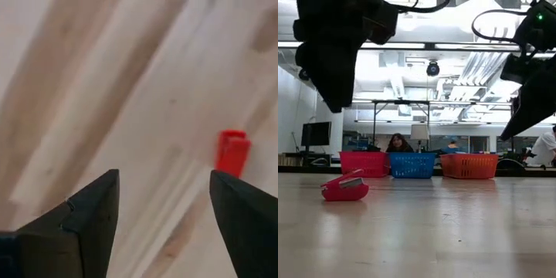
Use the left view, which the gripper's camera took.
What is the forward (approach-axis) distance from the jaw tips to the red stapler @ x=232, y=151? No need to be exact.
0.07 m
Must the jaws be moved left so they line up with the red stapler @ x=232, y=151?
Nope
